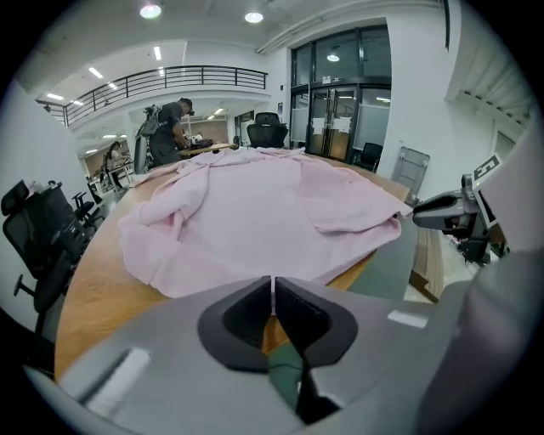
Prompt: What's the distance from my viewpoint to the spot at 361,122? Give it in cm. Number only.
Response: 259.5

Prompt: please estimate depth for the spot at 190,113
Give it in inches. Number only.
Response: 52.7

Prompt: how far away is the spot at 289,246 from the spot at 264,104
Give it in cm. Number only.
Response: 688.7

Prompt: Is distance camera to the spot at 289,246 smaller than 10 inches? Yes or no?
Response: Yes.

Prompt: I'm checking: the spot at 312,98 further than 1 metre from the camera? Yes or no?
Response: Yes.

